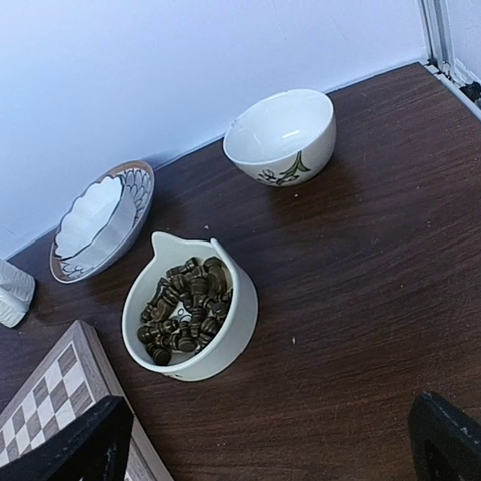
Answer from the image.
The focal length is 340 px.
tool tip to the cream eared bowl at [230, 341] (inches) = 6.7
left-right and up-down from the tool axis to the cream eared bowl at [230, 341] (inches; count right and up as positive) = (-1.2, -3.6)
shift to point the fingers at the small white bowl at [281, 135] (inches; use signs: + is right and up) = (0.6, 1.7)
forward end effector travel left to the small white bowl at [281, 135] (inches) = 12.6
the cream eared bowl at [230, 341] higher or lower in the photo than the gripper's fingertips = higher
